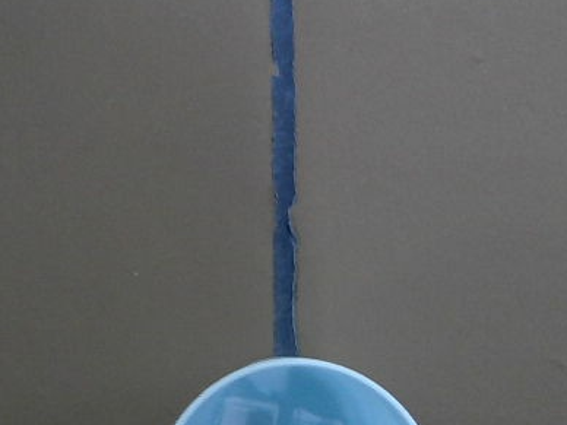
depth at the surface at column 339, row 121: 27.4 centimetres.
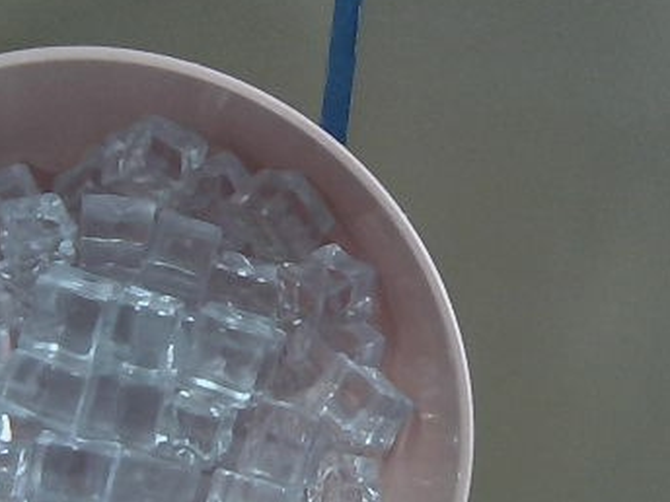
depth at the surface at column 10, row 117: 26.4 centimetres.
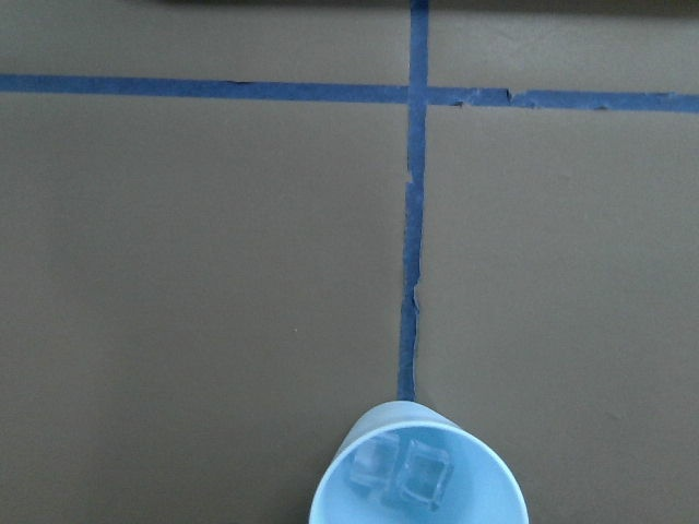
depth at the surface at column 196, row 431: 26.1 centimetres.
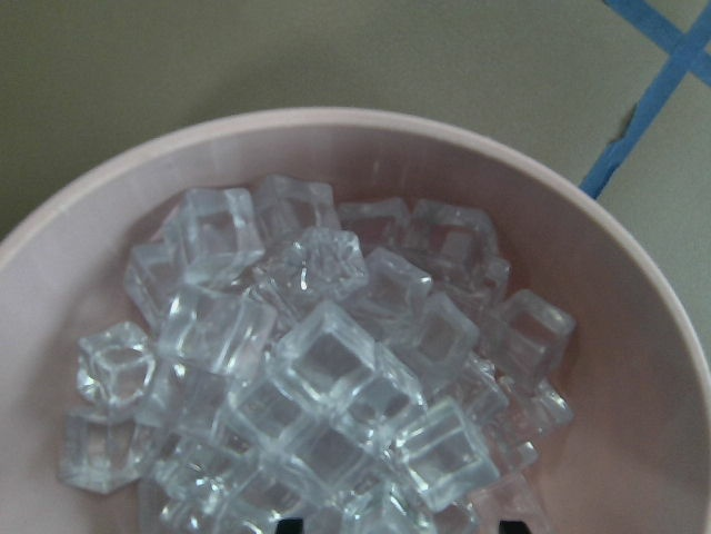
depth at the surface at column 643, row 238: 21.9 centimetres.
